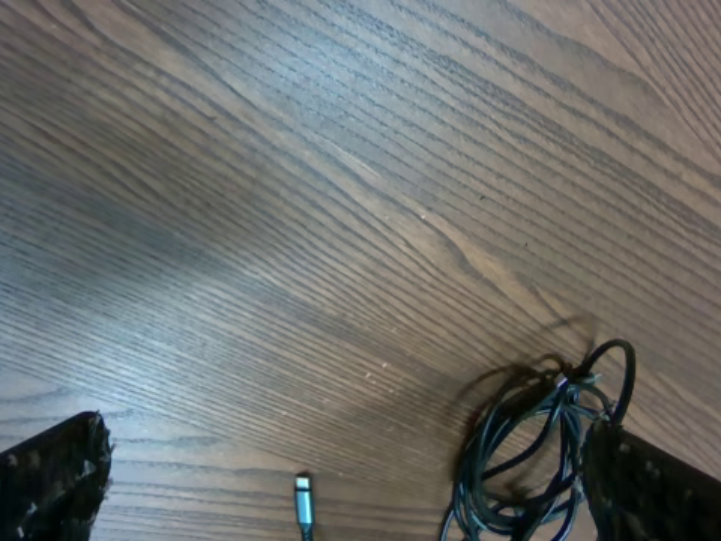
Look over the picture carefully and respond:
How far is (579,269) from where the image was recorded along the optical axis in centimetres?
29.3

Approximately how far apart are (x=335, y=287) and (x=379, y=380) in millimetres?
67

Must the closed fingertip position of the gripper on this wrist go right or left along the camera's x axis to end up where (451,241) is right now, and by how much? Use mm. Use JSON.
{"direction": "right", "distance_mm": 50}

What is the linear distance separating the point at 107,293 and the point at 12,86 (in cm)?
8.9

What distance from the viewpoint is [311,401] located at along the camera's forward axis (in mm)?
273

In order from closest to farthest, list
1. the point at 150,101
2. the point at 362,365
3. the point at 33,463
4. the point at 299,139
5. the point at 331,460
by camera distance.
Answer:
the point at 33,463
the point at 150,101
the point at 299,139
the point at 362,365
the point at 331,460

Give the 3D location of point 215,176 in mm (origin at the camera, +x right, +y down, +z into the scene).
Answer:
(-63, -41, 210)

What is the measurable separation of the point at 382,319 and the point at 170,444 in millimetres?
131

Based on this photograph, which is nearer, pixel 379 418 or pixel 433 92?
pixel 433 92

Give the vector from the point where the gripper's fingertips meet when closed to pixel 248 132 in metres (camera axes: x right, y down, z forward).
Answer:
(-0.045, -0.093, 0.112)

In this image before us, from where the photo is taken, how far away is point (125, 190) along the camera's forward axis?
7.95 inches

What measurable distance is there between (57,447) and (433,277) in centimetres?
20.7

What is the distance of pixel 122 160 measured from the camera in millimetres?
197

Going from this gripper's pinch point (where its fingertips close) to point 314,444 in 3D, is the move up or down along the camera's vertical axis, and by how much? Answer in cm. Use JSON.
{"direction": "down", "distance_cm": 6.8}

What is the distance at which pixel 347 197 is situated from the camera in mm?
232

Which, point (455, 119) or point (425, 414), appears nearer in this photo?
point (455, 119)

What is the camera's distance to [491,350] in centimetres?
29.7

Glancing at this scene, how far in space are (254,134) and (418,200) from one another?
0.085 metres

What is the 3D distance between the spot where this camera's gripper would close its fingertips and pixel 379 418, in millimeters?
205

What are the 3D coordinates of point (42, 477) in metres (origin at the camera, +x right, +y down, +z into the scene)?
(-0.050, 0.032, 0.075)

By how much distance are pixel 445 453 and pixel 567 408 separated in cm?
8.6

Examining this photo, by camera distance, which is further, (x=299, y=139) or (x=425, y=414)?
(x=425, y=414)

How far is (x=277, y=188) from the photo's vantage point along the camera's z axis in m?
0.220

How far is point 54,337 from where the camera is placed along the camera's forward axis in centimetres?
21.7

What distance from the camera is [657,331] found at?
13.18 inches

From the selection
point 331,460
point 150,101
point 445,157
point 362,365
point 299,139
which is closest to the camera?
point 150,101

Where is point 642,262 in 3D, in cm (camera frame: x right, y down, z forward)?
(17.6, -0.5, 30.5)
